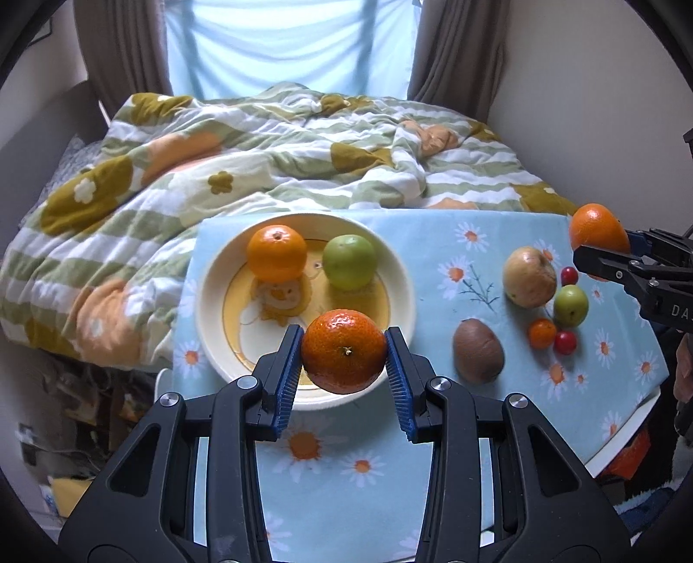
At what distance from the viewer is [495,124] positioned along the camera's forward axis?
3.607 ft

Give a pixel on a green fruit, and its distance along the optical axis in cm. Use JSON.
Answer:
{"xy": [350, 261], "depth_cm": 23.3}

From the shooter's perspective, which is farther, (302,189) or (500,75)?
(500,75)

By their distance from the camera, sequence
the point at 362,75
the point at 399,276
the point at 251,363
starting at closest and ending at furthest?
the point at 251,363 → the point at 399,276 → the point at 362,75

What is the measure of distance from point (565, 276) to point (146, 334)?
0.72m

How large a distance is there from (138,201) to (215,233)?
42.5cm

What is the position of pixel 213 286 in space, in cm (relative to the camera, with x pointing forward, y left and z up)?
(23.2, 12.5, -2.1)

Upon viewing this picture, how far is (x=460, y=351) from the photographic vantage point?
0.22m

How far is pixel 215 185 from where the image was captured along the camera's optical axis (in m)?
0.58

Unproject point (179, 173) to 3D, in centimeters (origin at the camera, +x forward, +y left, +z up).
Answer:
(56.8, 43.0, 23.6)

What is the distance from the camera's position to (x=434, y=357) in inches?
9.19

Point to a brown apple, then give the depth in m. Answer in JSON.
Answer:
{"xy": [529, 277], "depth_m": 0.232}

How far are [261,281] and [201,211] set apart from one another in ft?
1.39

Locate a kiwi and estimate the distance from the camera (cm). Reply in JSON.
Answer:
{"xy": [477, 357], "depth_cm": 20.2}

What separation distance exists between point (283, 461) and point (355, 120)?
1002mm

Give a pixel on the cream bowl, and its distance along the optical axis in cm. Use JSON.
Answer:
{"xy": [208, 299], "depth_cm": 22.2}

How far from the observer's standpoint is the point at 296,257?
23.9 centimetres

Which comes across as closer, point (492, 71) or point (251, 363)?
point (251, 363)

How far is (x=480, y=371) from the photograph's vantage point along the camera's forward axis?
0.650 ft

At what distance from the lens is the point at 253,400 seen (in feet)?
0.23

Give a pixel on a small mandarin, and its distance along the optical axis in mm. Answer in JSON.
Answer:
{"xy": [542, 334], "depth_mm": 223}

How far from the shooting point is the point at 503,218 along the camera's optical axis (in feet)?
1.19
